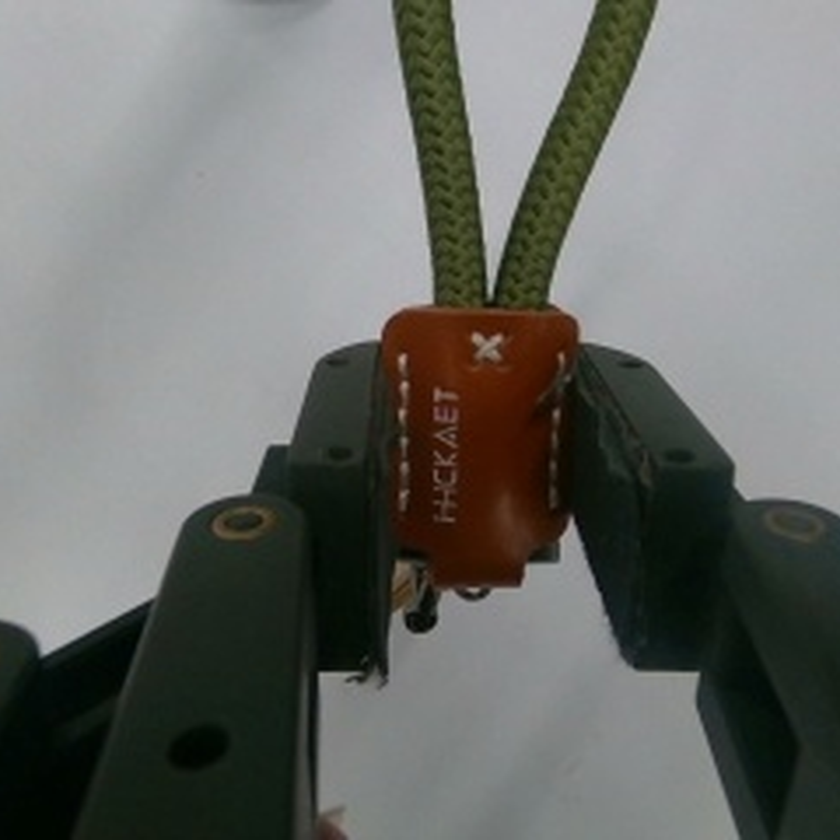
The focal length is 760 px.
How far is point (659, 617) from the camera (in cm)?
8.2
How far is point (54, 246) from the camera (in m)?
0.209
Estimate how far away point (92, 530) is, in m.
0.206
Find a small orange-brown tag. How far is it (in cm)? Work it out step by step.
Location: (477, 362)
Endpoints: (479, 309), (479, 586)
Size in pixels = 586 - 309 = 277 px
Actual size: about 3.8 cm
Distance from the camera = focal length * actual size / size in pixels = 760 * 3.8 / 277 = 10.4 cm
